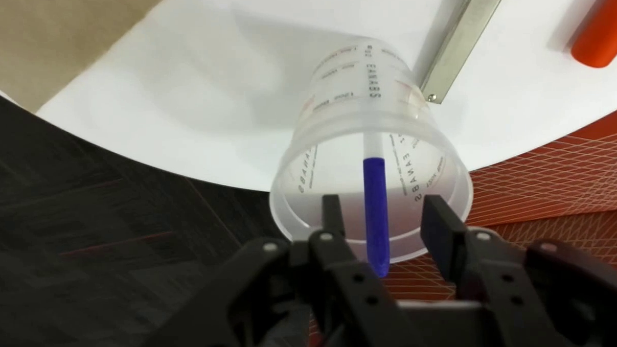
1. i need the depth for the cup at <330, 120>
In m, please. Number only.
0.17
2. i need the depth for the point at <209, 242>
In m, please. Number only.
1.68
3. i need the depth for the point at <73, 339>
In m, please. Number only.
2.50
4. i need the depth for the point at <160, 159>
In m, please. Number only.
0.31
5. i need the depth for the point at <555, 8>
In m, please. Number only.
0.22
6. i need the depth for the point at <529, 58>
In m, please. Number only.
0.24
